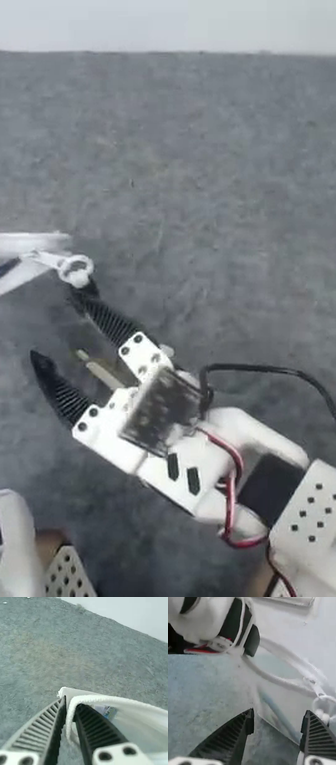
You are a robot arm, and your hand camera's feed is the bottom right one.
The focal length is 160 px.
The spot at pixel <284, 638> and the spot at pixel <216, 672>: which one is nearer to the camera? The spot at pixel <216, 672>.
Guess how far the spot at pixel <319, 622> is from the lens. 481 mm.
what is distance of the spot at pixel <228, 745> to the camera 91 mm.
Can you tell how far the spot at pixel <223, 674> is from the camera? 457 mm.
